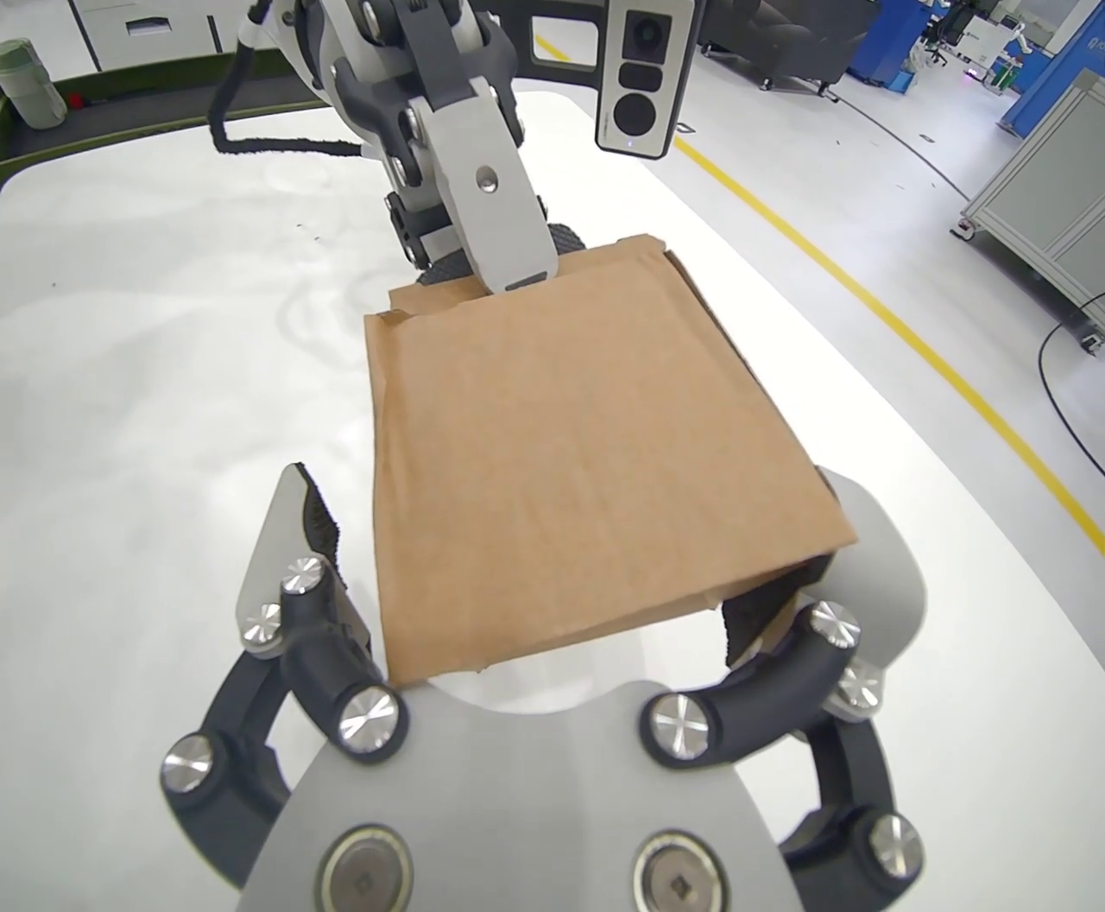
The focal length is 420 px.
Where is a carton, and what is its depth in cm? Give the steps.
Position in the image: (561, 467)
Endpoints: (374, 497), (765, 391)
Size in the image = sqrt((765 - 374)^2 + (497 - 391)^2) = 405 px
Real size: about 7.8 cm
Distance = focal length * real size / size in the image = 420 * 7.8 / 405 = 8.1 cm
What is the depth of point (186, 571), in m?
0.193
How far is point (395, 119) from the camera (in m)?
0.105
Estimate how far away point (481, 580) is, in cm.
6.7
